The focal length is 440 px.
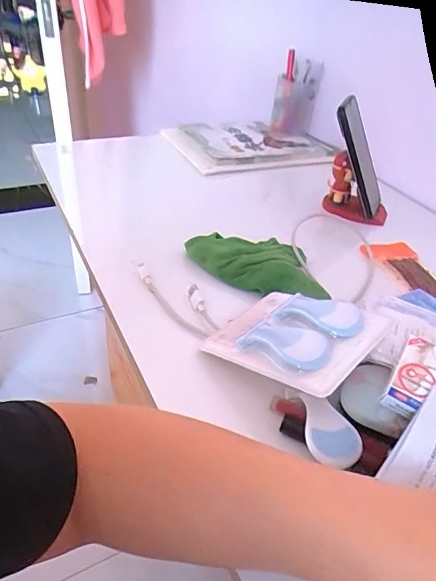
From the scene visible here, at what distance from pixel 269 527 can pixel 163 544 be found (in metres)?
0.065

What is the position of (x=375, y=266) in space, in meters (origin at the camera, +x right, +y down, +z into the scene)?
(0.193, -0.030, 0.536)

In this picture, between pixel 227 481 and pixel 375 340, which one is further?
pixel 375 340

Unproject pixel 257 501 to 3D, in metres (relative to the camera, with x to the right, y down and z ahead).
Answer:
(0.020, 0.109, 0.227)

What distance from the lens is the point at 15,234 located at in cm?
160.0

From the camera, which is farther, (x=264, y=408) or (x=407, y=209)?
(x=407, y=209)

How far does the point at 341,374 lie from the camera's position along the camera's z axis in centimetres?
31.5

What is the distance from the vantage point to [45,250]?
5.084ft

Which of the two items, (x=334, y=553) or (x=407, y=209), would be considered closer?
(x=334, y=553)

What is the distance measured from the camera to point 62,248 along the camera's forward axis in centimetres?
155.3

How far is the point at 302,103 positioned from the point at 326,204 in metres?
0.287

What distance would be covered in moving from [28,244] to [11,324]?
342 millimetres

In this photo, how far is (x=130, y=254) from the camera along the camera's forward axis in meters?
1.412

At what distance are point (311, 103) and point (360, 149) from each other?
0.274 m

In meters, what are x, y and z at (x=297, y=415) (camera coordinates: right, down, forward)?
(0.061, 0.096, 0.336)

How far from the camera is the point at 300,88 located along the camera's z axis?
0.816 meters

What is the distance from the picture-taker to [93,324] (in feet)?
4.758

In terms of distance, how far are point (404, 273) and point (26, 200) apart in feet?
6.352

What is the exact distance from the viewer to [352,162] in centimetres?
60.3

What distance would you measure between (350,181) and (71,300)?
3.584 ft

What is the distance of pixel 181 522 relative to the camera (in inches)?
9.24

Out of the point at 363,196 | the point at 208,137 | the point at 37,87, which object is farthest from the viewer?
the point at 37,87

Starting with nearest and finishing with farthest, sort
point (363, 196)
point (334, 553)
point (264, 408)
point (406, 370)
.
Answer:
point (334, 553), point (406, 370), point (264, 408), point (363, 196)
